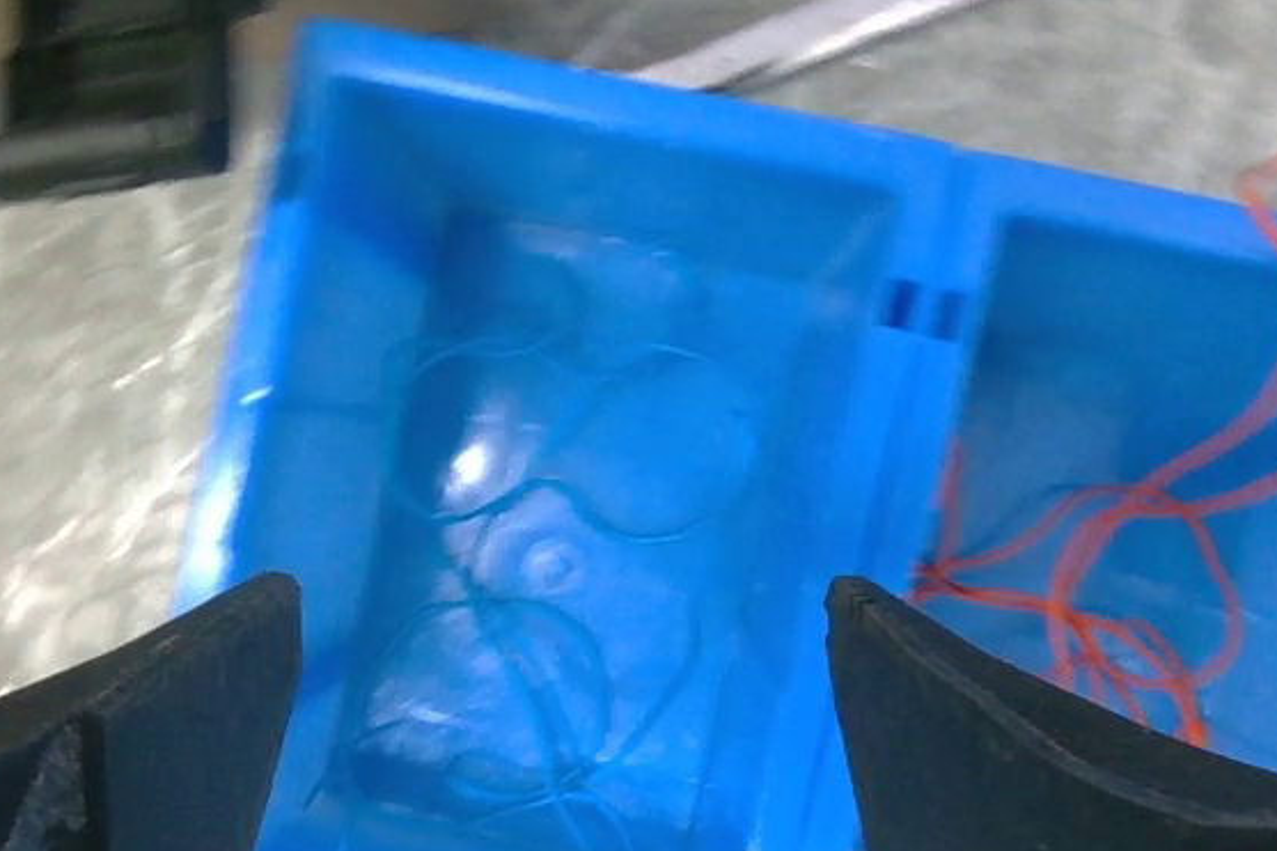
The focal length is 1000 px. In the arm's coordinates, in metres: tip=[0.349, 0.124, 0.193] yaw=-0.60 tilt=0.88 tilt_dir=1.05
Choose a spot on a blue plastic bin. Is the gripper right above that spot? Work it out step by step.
Blue plastic bin: pixel (636, 310)
Spot straight below the gripper: (634, 528)
Gap right in the image: about 0.001 m
Gap up in the image: about 0.072 m
Image right, in the arm's axes = (cos(yaw), sin(yaw)) = (cos(-0.60), sin(-0.60)) = (0.825, -0.565)
Image up, in the arm's axes = (-sin(yaw), cos(yaw)) = (0.565, 0.825)
Move = gap right * image right + gap up * image up = 0.001 * (0.825, -0.565) + 0.072 * (0.565, 0.825) = (0.042, 0.059) m
Target = tip + move = (0.349, 0.124) + (0.042, 0.059) = (0.391, 0.183) m
Distance to move = sqrt(0.042^2 + 0.059^2) = 0.072 m
Lined up (within 0.02 m)? 0.072 >= 0.02, so no
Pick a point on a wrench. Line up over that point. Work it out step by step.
Wrench: pixel (730, 65)
Spot straight below the gripper: (634, 528)
Gap right in the image: about 0.031 m
Gap up in the image: about 0.152 m
Image right, in the arm's axes = (cos(yaw), sin(yaw)) = (cos(-0.60), sin(-0.60)) = (0.825, -0.565)
Image up, in the arm's axes = (-sin(yaw), cos(yaw)) = (0.565, 0.825)
Move = gap right * image right + gap up * image up = 0.031 * (0.825, -0.565) + 0.152 * (0.565, 0.825) = (0.111, 0.108) m
Target = tip + move = (0.349, 0.124) + (0.111, 0.108) = (0.460, 0.232) m
Distance to move = sqrt(0.111^2 + 0.108^2) = 0.155 m
Lined up to begin with (within 0.02 m)? 0.155 >= 0.02, so no
